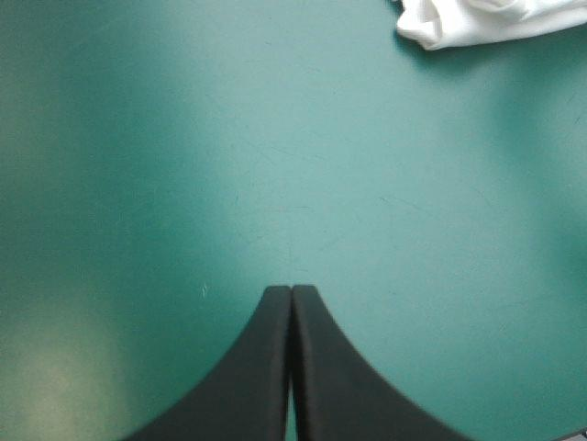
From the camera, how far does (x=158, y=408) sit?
11.84 inches

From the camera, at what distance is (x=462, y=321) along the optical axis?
12.93 inches

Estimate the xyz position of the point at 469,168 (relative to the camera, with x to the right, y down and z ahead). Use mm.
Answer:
(141, -23, 358)

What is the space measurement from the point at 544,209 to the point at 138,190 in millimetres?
309

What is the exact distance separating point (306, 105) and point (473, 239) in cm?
16.4

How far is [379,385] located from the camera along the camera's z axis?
2.89 inches

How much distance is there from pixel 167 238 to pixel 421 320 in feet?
0.629

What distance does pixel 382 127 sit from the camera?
36.1 cm

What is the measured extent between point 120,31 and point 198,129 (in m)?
0.105

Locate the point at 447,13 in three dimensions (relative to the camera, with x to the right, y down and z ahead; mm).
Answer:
(126, -147, 365)

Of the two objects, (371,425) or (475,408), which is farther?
(475,408)

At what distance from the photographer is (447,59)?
381 mm

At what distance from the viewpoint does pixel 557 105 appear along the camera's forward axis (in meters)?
0.378

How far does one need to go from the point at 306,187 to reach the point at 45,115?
0.205 meters

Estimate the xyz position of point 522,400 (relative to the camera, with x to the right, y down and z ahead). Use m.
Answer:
(0.162, 0.141, 0.319)

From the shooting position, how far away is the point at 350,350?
85 millimetres

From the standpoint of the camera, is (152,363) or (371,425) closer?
(371,425)

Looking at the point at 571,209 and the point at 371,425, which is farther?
the point at 571,209

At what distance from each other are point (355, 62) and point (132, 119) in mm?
183

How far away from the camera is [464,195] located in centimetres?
35.2

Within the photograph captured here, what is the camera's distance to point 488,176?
1.174 ft
